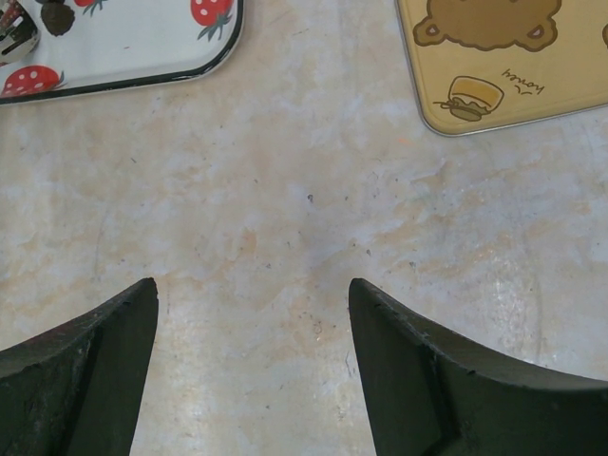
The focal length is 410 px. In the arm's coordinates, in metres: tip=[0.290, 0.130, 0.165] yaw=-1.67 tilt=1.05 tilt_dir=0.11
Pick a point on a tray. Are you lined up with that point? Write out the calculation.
Tray: at (520, 61)
Going straight down, the gripper lands at: (328, 290)
Error right in the picture ~ 0.127 m
Error up in the picture ~ 0.140 m
Picture right, in the arm's axes = (cos(yaw), sin(yaw)) = (cos(-1.67), sin(-1.67)) = (-0.099, -0.995)
Picture up, in the arm's axes = (-sin(yaw), cos(yaw)) = (0.995, -0.099)
Move = error right * picture right + error up * picture up = 0.127 * (-0.099, -0.995) + 0.140 * (0.995, -0.099) = (0.127, -0.140) m
Target = tip + move = (0.290, 0.130) + (0.127, -0.140) = (0.417, -0.010) m
Distance to move = sqrt(0.127**2 + (-0.140)**2) = 0.189 m
Lined up (within 0.02 m)? 0.189 >= 0.02, so no
